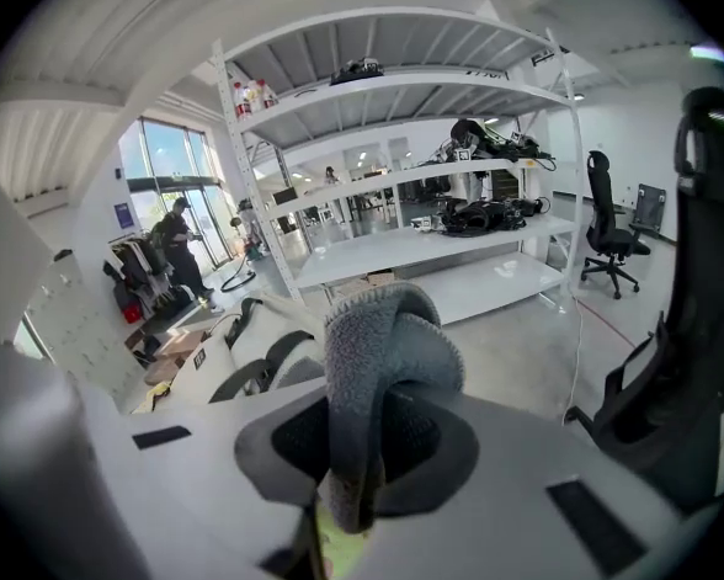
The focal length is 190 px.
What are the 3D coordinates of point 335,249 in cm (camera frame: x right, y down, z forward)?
(-18.2, -27.9, 125.3)

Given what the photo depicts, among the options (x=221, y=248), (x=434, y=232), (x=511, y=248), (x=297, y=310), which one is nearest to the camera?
(x=297, y=310)

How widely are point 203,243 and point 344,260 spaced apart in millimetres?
5008

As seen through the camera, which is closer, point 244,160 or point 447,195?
point 244,160

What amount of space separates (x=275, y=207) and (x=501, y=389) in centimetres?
143.8

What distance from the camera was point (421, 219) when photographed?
1.082m

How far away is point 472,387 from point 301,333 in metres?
1.034

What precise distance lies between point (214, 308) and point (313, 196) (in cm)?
214.6

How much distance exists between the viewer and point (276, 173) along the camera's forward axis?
17.558 feet

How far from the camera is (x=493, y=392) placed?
2.592 ft

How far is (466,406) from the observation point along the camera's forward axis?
58mm

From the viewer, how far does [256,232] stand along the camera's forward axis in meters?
3.602

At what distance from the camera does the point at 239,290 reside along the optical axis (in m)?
2.270

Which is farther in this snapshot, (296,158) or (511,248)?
(296,158)

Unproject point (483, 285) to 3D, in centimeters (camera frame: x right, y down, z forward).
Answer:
(94.5, -3.5, 130.1)

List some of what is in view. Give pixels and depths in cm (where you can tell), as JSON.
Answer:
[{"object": "pale backpack", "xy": [246, 355], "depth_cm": 22.3}, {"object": "grey fleecy cloth", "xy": [383, 346], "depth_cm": 7.3}, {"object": "black office chair", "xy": [607, 213]}]

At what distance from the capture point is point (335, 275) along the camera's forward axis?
92.6 cm

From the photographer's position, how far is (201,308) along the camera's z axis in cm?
209.1
